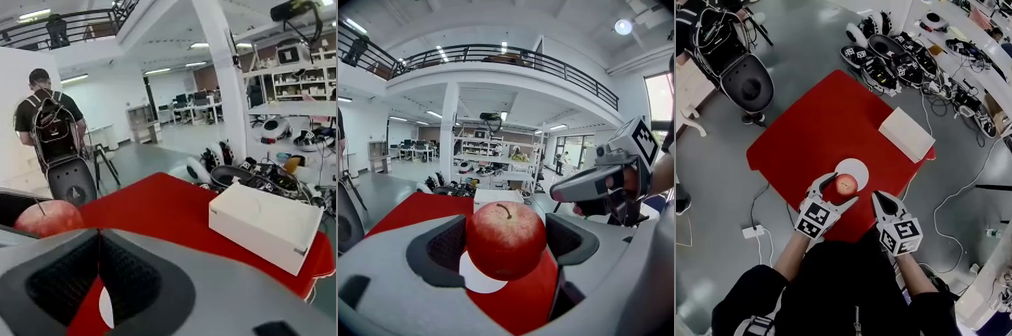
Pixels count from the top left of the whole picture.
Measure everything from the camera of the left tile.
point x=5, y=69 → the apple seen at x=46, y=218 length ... 236 centimeters.
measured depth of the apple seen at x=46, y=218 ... 13 centimeters.
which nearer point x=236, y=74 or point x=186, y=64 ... Point x=236, y=74.
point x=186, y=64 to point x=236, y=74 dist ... 500 centimeters.
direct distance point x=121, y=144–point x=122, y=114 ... 91 centimeters.
